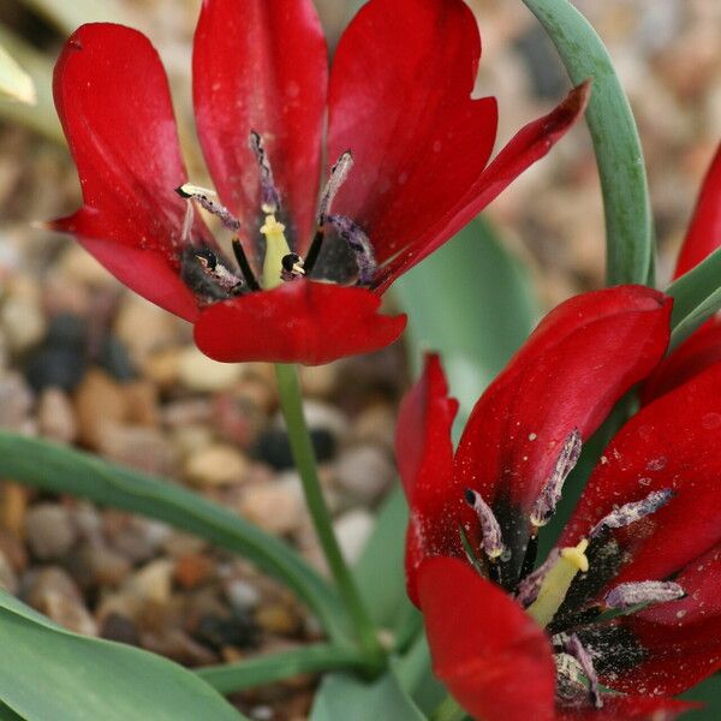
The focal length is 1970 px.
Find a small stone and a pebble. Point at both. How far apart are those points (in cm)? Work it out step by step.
Small stone: pixel (99, 405), depth ≈ 42.8 cm
Pebble: pixel (204, 371), depth ≈ 44.8 cm
Difference in the image plane ≈ 2.3 cm
Depth difference = 44.8 − 42.8 = 2.0 cm
Straight-line distance = √(difference in the image plane² + depth difference²) = √(2.3² + 2.0²) = 3.0 cm
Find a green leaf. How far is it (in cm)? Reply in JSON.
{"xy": [468, 308], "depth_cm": 41.3}
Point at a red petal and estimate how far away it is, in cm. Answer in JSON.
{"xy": [125, 158], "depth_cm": 29.8}
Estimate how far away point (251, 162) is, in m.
0.32
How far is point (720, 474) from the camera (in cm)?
29.3
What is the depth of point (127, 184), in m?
0.30
